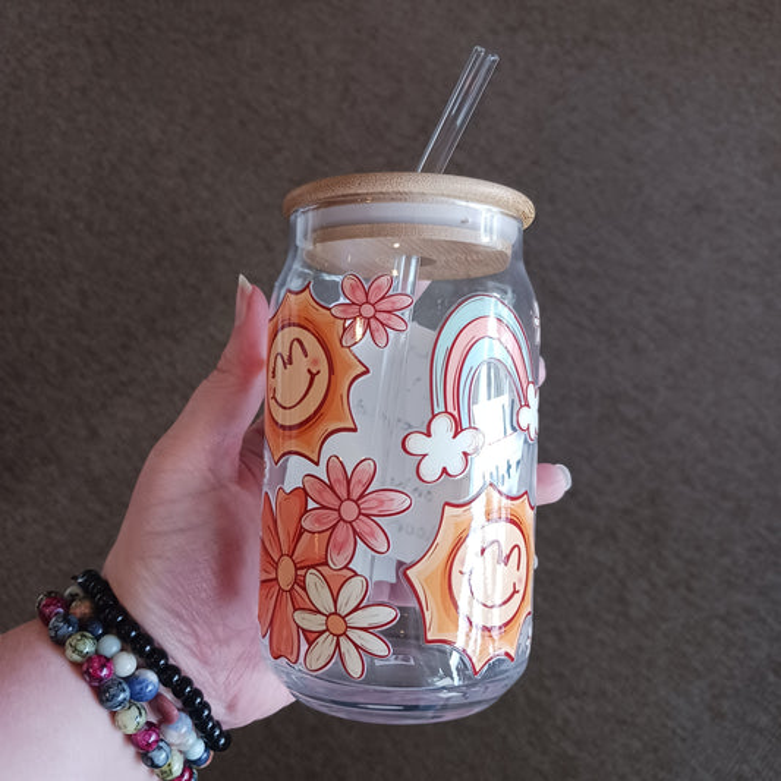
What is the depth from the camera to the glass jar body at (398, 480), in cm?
22.6
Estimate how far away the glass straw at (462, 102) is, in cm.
25.3
